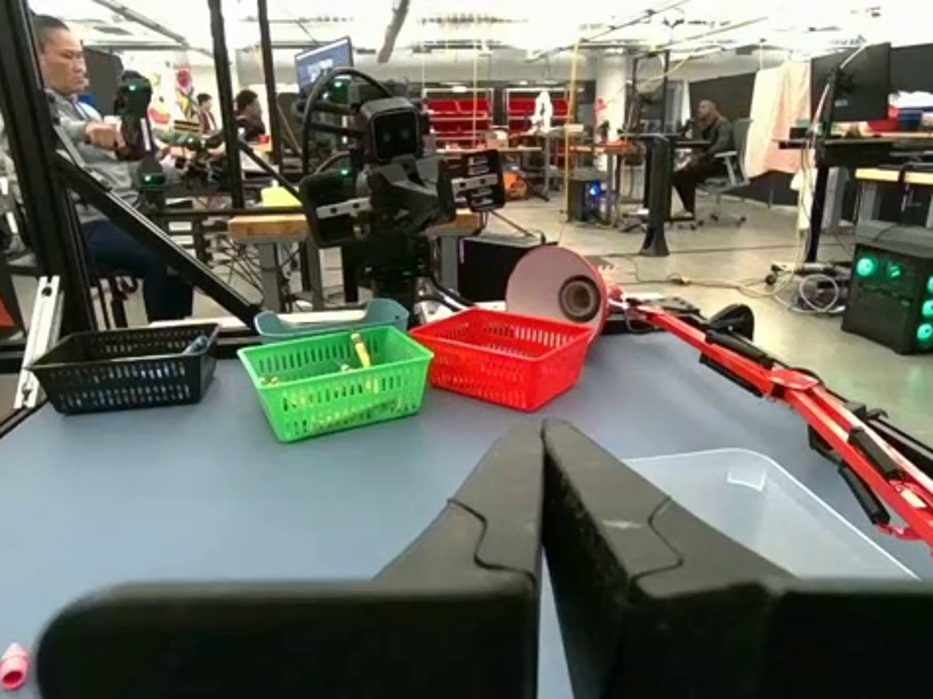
### Is the black basket located at 130,368 lost if only the left half of the frame is kept?
no

### To keep a napkin apart from the black basket located at 130,368, which side of the photo, right or left, should it be placed on?
right

